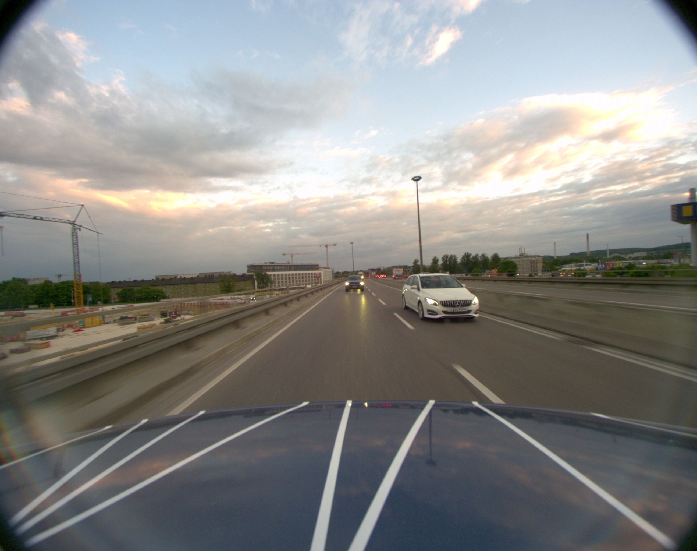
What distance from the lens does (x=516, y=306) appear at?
853 cm

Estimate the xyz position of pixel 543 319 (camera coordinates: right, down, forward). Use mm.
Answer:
(5722, 1228, 7234)

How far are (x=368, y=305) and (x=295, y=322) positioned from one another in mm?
5217

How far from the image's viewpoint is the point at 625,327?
16.6ft

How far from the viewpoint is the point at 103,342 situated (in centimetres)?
4093

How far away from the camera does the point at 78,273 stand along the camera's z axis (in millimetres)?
66639

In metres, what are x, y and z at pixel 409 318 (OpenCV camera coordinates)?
(2.21, 1.51, 9.11)

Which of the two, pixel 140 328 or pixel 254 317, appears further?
pixel 140 328

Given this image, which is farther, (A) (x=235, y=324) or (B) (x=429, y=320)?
(B) (x=429, y=320)

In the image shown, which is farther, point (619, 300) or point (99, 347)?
point (99, 347)

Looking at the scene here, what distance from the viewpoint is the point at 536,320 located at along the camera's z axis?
7.38m

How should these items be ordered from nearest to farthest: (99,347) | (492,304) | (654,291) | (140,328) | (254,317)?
(254,317), (492,304), (654,291), (99,347), (140,328)

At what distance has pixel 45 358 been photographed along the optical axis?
33.2 metres

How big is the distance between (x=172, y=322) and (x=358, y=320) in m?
60.9

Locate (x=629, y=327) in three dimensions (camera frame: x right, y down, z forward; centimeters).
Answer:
(571, 101, 500)

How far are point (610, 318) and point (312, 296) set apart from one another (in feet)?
50.1

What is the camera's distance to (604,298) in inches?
453

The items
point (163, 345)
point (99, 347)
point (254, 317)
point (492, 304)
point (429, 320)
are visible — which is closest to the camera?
point (163, 345)

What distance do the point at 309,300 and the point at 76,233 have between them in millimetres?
90278

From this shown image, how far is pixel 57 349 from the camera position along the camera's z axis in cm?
3806

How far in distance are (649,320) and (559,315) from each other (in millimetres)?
2017

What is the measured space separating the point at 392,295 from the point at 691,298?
14.0 m

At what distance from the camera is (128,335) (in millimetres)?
42615
